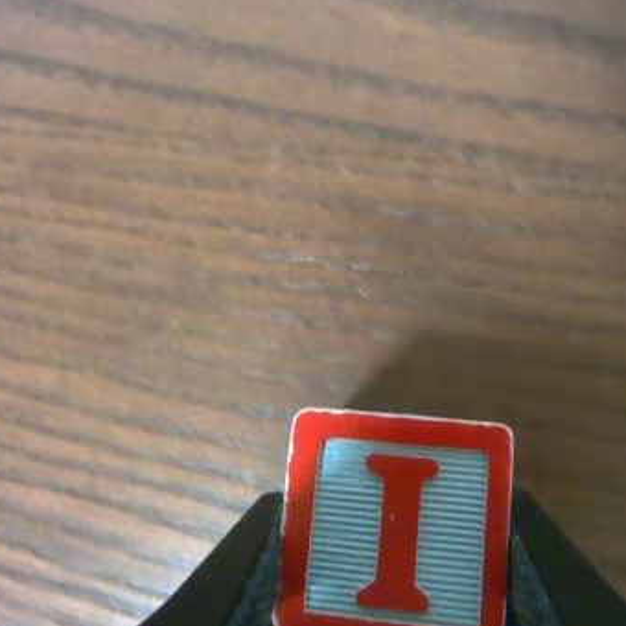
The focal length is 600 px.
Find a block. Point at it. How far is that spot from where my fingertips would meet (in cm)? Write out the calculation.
Where the fingertips would meet: pixel (381, 538), depth ~ 9.5 cm
Block: pixel (398, 479), depth ~ 7.8 cm
Ahead = object depth - fingertip depth = 7.8 - 9.5 = -1.7 cm
Right of the fingertips ~ 0.2 cm
Down from the fingertips ~ -1.4 cm
Distance = sqrt(ahead**2 + right**2 + down**2) = sqrt((-1.7)**2 + 0.2**2 + (-1.4)**2) = 2.2 cm
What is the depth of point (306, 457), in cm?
8.1
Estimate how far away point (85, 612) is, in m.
0.115
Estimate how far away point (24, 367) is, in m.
0.126
